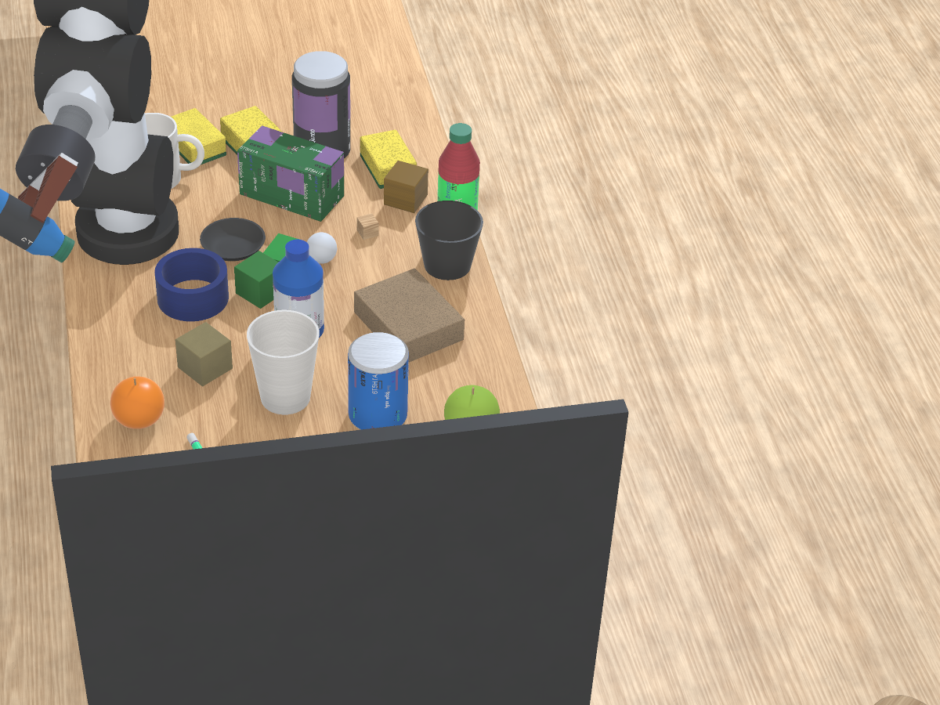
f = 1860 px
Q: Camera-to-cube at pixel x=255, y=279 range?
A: 2.45m
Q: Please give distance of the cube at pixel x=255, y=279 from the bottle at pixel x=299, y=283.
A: 0.11m
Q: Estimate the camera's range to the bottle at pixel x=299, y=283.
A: 2.36m
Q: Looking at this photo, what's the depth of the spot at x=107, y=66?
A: 2.22m
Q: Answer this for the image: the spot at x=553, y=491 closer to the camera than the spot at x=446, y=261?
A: yes
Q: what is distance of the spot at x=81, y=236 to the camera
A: 2.53m
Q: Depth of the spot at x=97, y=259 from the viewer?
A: 2.53m
